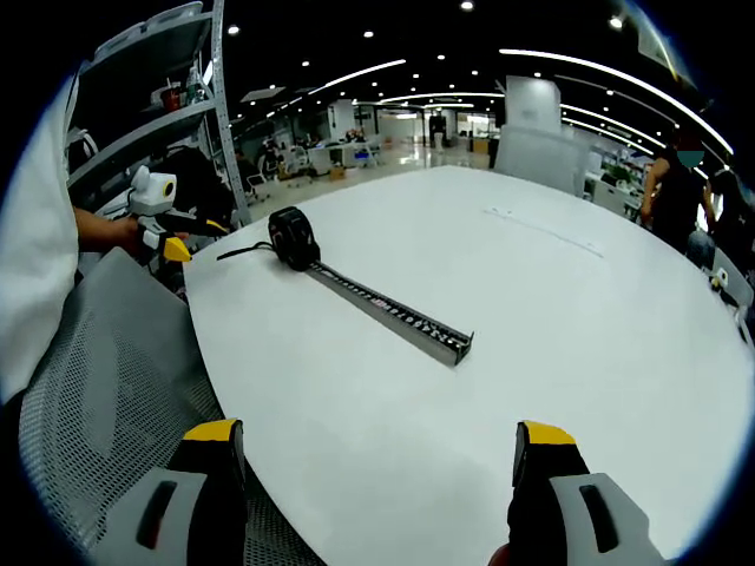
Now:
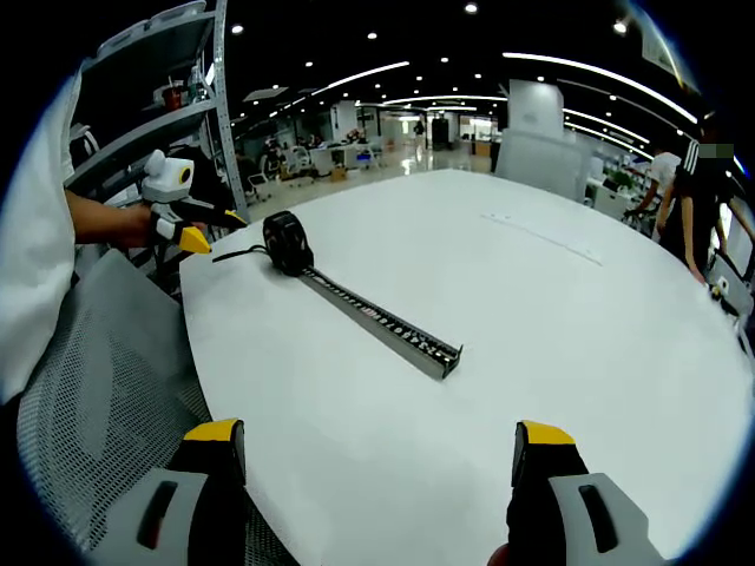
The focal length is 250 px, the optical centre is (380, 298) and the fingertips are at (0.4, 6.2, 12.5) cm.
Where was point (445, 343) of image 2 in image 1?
[456, 330]
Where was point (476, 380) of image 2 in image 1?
[486, 366]
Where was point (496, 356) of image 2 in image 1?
[505, 343]
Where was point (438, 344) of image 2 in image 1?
[449, 332]
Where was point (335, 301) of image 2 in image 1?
[344, 293]
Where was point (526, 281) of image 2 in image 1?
[531, 272]
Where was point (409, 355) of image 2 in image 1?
[421, 343]
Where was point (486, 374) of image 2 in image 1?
[496, 360]
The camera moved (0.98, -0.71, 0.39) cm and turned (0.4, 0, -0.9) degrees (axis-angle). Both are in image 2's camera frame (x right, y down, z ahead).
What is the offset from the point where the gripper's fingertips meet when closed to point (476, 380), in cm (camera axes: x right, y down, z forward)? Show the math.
Same point in image 1: (486, 366)
Lens distortion: too large to triangulate
Depth by eye: about 18.0 cm
Right of the camera: about 7.5 cm
Down from the camera: about 6.5 cm
From the fingertips = (right, down, depth) - fingertips = (7.5, 6.5, 18.0) - (0.4, 6.2, 12.5) = (7.1, 0.3, 5.5) cm
Between the fingers? no
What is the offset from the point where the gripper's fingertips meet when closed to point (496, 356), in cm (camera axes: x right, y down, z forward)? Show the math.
Same point in image 1: (505, 343)
Lens distortion: small
With the camera's turn undone = (505, 343) rotated by (-0.4, 0, 0.9) degrees = (504, 347)
Shift in y = 347 - 356 = -9 px, too small to triangulate
Depth by eye: about 19.5 cm
Right of the camera: about 9.9 cm
Down from the camera: about 5.0 cm
From the fingertips = (right, down, depth) - fingertips = (9.9, 5.0, 19.5) - (0.4, 6.2, 12.5) = (9.5, -1.2, 7.0) cm
Between the fingers? no
